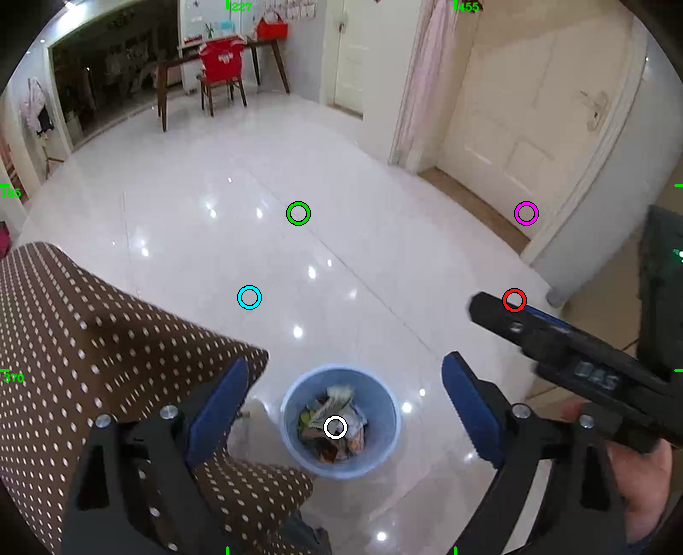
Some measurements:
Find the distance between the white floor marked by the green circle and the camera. About 1176 millimeters.
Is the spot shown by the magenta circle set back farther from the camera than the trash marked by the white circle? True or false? True.
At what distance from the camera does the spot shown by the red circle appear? About 1018 millimeters.
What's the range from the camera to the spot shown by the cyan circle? Maybe 910 millimeters.
